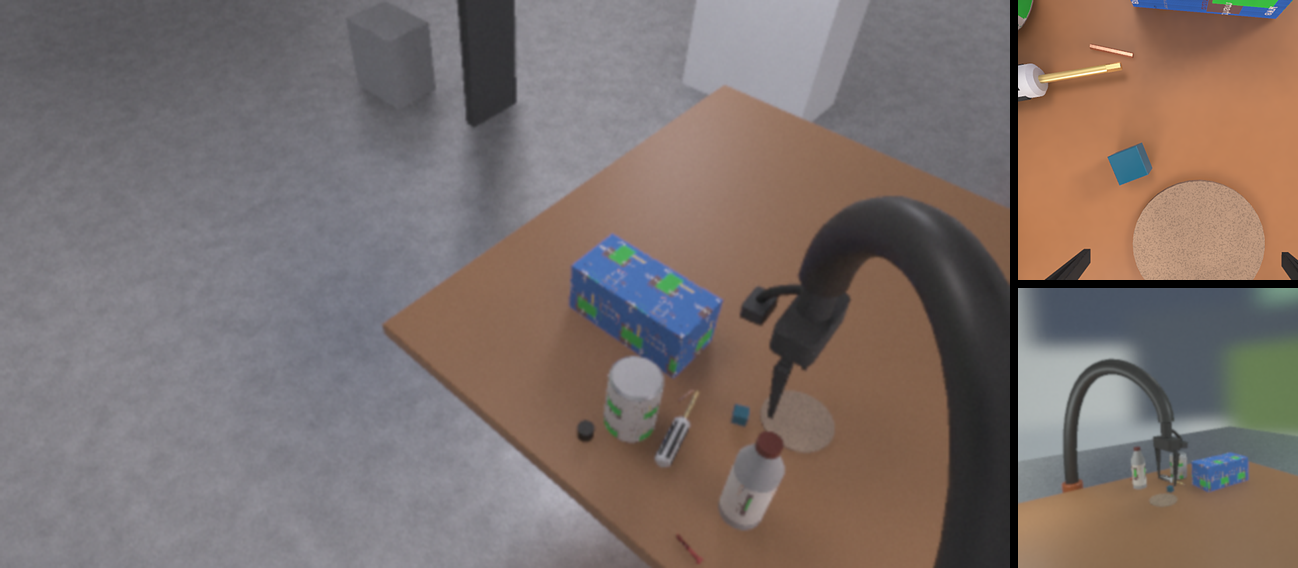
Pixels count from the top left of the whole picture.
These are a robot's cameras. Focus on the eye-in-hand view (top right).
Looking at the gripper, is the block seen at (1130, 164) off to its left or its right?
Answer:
left
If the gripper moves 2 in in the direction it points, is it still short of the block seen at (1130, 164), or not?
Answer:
no
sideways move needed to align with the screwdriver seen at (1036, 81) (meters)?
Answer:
left by 0.100 m
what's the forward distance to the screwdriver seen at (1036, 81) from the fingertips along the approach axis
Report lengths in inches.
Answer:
1.4 in
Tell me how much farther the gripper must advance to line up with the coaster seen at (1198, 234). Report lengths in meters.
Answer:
0.057 m
